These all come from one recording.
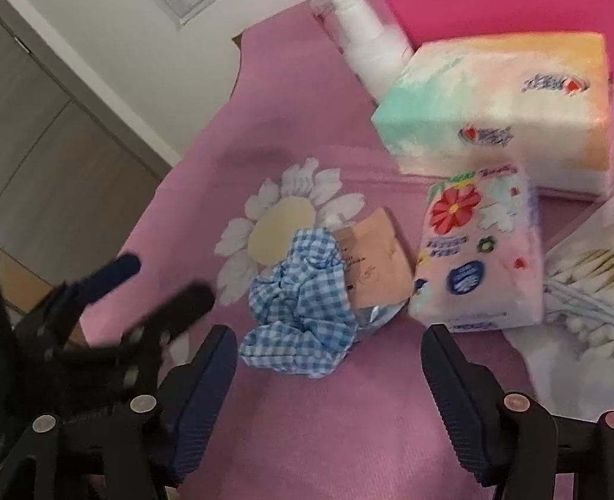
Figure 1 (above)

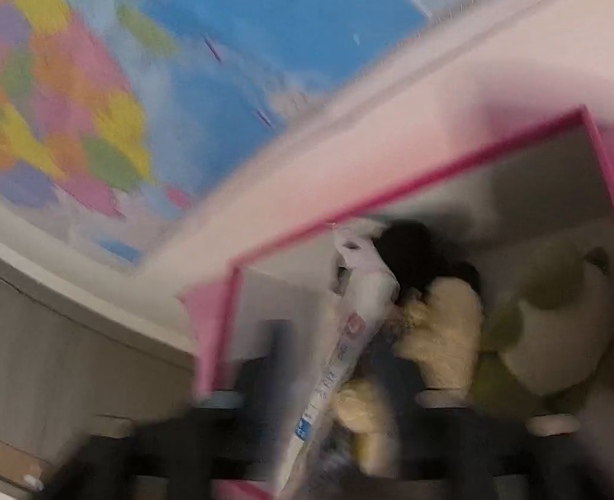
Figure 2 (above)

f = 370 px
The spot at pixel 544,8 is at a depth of 10.0 cm.
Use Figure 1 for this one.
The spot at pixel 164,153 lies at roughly 139.6 cm from the camera.
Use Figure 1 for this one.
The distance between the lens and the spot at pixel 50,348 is 14.4 cm.
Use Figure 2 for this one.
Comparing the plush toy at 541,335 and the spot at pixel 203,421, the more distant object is the plush toy at 541,335.
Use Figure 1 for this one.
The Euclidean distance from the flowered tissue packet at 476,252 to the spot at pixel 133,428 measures 13.0 cm.
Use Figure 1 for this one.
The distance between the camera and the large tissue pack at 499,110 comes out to 13.8 cm.
